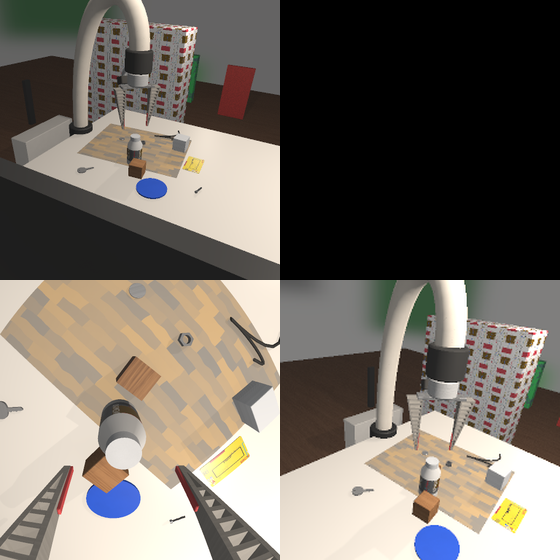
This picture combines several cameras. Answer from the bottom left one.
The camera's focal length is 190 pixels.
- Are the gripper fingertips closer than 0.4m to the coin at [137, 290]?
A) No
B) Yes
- B
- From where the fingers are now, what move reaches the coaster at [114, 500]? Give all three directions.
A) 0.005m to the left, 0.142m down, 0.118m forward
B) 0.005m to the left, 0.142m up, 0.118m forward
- A
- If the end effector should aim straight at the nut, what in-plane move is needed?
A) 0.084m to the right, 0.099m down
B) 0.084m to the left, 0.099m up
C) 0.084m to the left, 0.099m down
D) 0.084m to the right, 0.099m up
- D
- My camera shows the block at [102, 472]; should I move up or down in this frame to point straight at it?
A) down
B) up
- A
